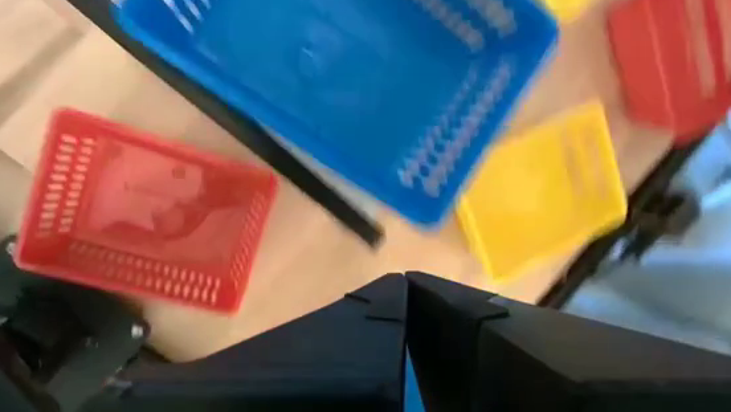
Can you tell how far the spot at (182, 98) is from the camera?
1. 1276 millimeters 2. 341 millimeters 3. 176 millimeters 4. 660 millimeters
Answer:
2
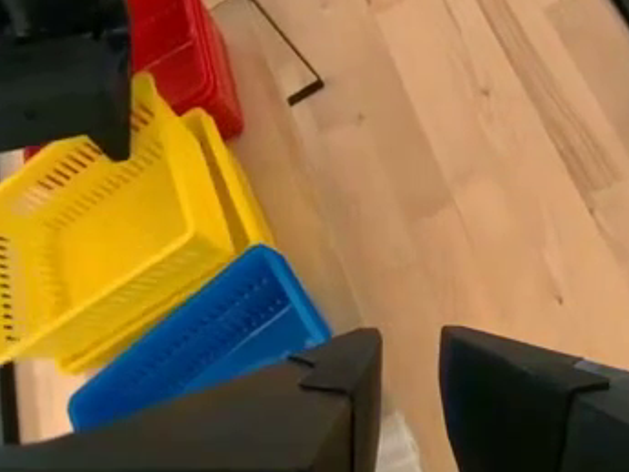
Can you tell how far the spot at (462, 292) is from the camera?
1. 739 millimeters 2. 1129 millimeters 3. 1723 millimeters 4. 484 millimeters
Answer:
4
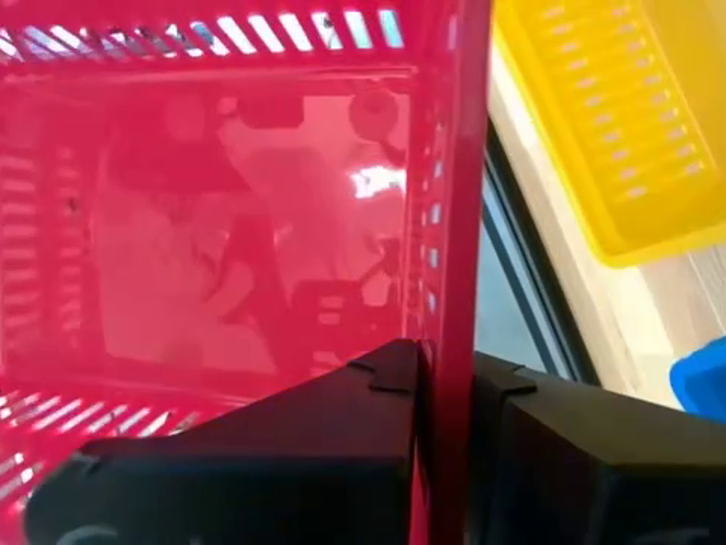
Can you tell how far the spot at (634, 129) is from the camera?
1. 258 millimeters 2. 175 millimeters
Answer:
2
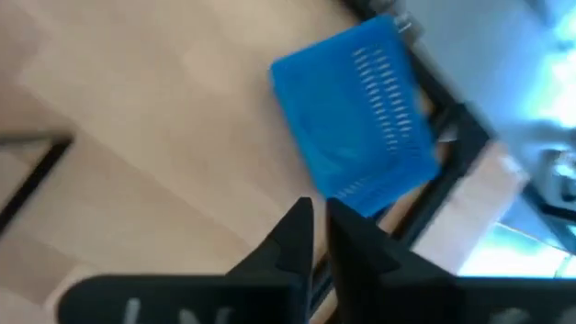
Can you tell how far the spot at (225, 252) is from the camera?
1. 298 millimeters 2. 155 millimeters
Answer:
1
